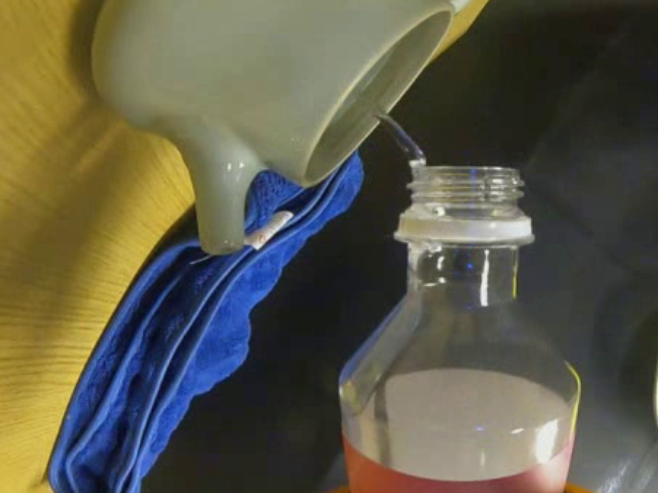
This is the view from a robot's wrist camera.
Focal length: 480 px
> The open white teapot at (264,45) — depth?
8.1 centimetres.
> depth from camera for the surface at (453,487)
8.1 centimetres.
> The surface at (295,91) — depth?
8.2 centimetres.
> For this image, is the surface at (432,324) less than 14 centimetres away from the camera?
Yep.
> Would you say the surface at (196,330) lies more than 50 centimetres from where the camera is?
Nope.
